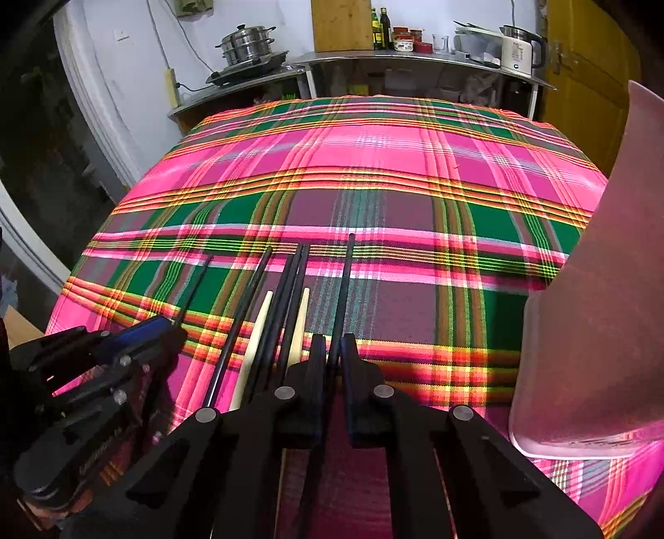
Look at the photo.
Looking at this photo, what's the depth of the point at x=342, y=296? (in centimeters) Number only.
14.2

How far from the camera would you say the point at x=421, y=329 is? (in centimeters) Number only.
12.3

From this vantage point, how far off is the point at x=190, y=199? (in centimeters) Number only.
23.6

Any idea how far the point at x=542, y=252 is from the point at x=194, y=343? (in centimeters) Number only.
24.3

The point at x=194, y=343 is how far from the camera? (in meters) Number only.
0.140

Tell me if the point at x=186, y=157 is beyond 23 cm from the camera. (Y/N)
Y

